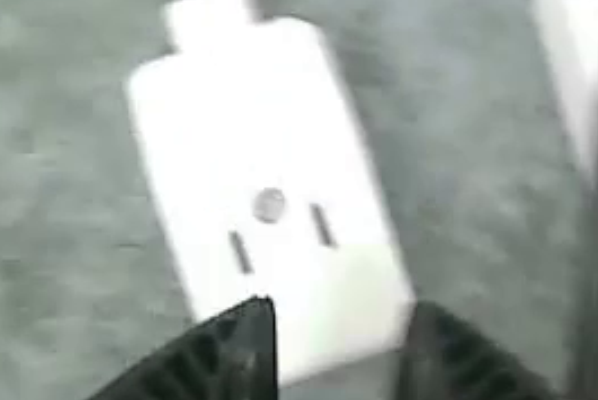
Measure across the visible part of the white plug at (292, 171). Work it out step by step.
Real size ≈ 3.2 cm
Edges: (160, 214), (366, 147)
Size in pixels = √((366 - 160)² + (214 - 147)²) = 217 px
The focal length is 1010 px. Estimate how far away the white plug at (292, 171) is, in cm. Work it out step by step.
Depth = focal length × real size / size in pixels = 1010 × 3.2 / 217 = 14.9 cm
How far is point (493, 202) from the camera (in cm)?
17.1
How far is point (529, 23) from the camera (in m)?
0.168
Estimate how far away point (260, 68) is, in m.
0.149
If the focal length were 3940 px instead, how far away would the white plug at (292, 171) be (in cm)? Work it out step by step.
Depth = focal length × real size / size in pixels = 3940 × 3.2 / 217 = 58.1 cm
